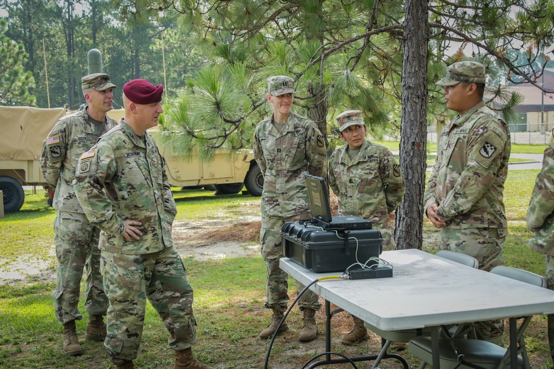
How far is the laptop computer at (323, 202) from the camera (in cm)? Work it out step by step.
Edges: (305, 174), (366, 229)
Physical span ~ 42.0 cm
Apparent span = sqrt((366 - 305)**2 + (229 - 174)**2) = 82 px
Focal length ~ 540 px
Distance = focal length * physical span / apparent span = 540 * 42.0 / 82 = 276.6 cm
